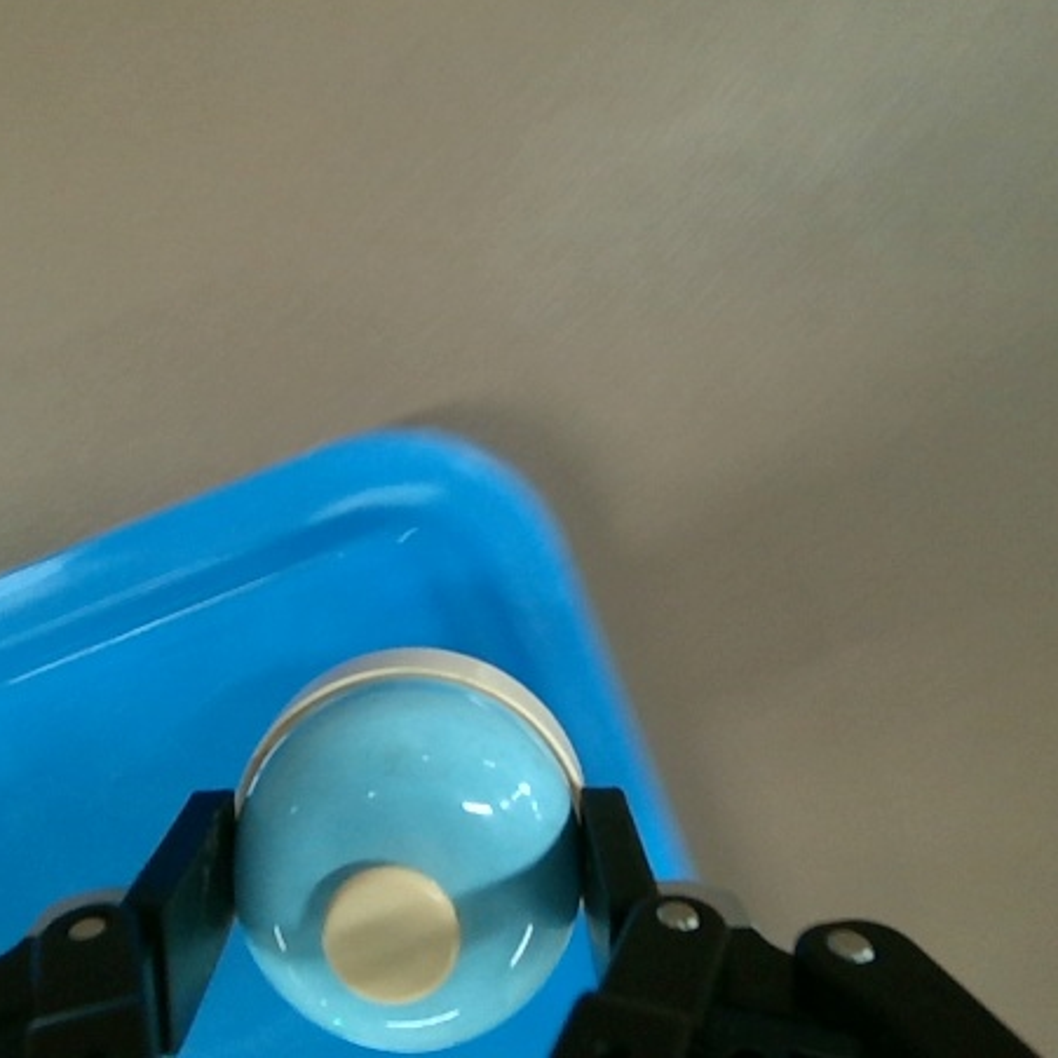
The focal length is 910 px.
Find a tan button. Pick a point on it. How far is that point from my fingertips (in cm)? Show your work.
Where the fingertips would meet: pixel (404, 829), depth ≈ 16.4 cm
Tan button: pixel (390, 923), depth ≈ 12.8 cm
Forward = object depth - fingertip depth = 12.8 - 16.4 = -3.6 cm
Right of the fingertips ≈ 0.0 cm
Down from the fingertips ≈ 0.0 cm
Straight-line distance = √(forward² + right² + down²) = √((-3.6)² + 0.0² + 0.0²) = 3.6 cm
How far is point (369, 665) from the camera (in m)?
0.162
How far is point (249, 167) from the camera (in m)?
0.208
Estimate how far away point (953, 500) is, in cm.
22.6
